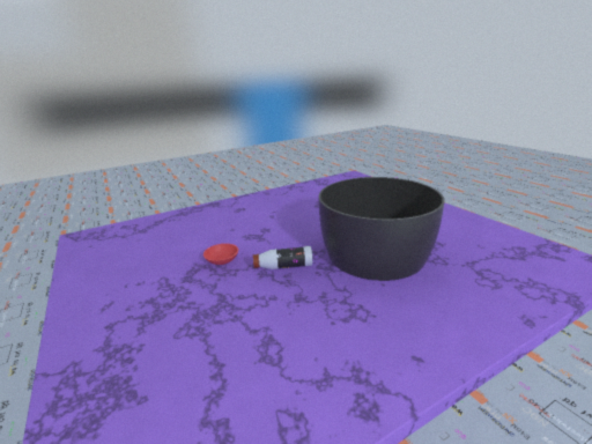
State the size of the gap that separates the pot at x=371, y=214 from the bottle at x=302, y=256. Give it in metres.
0.032 m
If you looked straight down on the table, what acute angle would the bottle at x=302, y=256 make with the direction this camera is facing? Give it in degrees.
85°
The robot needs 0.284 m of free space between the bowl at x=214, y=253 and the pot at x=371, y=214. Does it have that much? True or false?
False
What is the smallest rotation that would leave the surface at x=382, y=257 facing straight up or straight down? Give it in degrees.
81°
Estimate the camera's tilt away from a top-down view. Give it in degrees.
65°
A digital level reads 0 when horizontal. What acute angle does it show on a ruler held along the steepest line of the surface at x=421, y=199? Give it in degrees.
88°
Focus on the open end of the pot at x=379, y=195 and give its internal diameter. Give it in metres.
0.247 m
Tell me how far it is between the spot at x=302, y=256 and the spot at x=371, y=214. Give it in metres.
0.247 m
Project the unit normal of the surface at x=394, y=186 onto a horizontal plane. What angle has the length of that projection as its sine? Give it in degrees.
89°
